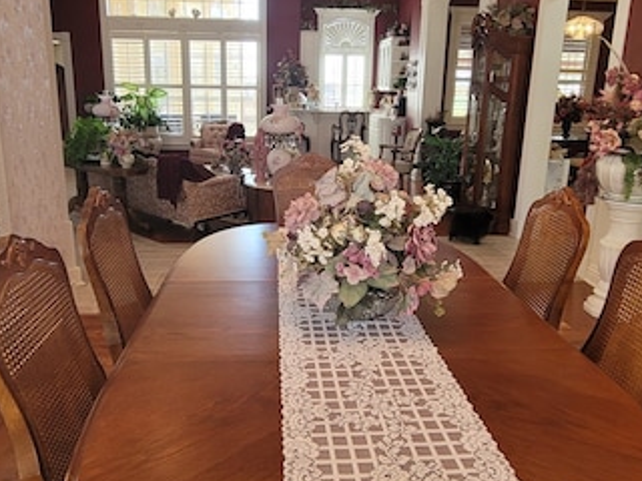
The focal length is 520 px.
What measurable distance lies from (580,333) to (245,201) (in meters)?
2.92

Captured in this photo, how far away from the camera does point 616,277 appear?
1.42 meters

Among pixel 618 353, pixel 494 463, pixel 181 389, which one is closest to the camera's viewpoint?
pixel 494 463

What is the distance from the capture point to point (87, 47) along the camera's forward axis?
284 inches

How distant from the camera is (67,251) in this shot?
325cm

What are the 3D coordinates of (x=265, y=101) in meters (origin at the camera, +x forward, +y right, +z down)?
(7.71, -0.84, -2.10)

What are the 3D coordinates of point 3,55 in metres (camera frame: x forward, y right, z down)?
(2.40, -1.51, -0.88)

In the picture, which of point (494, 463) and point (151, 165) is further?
point (151, 165)

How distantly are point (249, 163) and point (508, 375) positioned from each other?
15.8ft

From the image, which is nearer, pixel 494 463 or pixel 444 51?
pixel 494 463

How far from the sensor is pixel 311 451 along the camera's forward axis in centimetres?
90

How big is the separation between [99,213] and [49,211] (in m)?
1.68

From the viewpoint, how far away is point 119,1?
7.15m

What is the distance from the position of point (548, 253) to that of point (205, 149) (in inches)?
222

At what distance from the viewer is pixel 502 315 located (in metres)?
1.47

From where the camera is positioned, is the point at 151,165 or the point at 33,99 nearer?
the point at 33,99

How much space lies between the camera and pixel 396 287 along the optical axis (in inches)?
51.6

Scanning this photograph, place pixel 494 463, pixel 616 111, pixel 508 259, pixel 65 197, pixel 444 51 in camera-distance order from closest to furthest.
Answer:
pixel 494 463 → pixel 616 111 → pixel 65 197 → pixel 508 259 → pixel 444 51

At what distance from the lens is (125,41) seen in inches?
286

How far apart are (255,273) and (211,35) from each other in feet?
21.7

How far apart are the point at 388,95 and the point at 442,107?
60.0 inches

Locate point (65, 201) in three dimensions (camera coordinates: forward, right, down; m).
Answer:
(3.19, -1.58, -0.25)

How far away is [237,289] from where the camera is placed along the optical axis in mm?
1591
